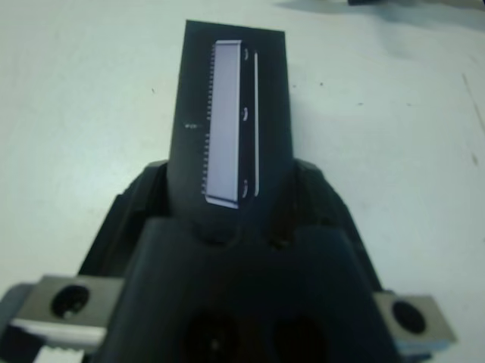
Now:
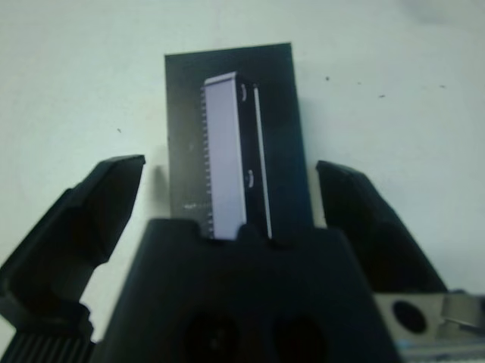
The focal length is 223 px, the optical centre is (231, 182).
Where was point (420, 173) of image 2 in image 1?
[379, 168]
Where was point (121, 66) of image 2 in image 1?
[165, 55]
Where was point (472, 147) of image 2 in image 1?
[424, 157]
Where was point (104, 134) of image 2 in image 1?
[143, 101]
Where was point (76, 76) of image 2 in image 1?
[128, 56]
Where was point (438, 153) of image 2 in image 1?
[395, 156]
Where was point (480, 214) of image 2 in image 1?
[424, 206]
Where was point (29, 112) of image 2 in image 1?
[85, 74]
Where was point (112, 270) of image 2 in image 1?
hidden
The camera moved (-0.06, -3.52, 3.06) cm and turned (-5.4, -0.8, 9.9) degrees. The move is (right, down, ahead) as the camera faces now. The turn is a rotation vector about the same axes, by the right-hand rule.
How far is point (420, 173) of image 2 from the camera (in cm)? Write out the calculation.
Match in image 1: (379, 168)
Lens distortion: small
Without the rotation = (379, 168) rotated by (5.4, 0.8, -9.9) degrees = (379, 120)
Shift in y = 120 - 173 = -53 px
Pixels from centre = 120 - 182 = -62 px
Depth = (focal length * move down - pixels from centre * move ahead) / shift = (223 * (-3.52) - (-62) * 3.06) / (-53) = (-784.96 - (-189.72)) / (-53) = -595.24 / (-53) = 11.2 cm
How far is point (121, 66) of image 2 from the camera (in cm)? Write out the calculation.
Match in image 1: (165, 55)
Lens distortion: small
Without the rotation = (165, 55) rotated by (5.4, 0.8, -9.9) degrees = (141, 40)
Shift in y = 40 - 66 = -26 px
Pixels from centre = 40 - 182 = -142 px
Depth = (focal length * move down - pixels from centre * move ahead) / shift = (223 * (-3.52) - (-142) * 3.06) / (-26) = (-784.96 - (-434.52)) / (-26) = -350.44 / (-26) = 13.5 cm
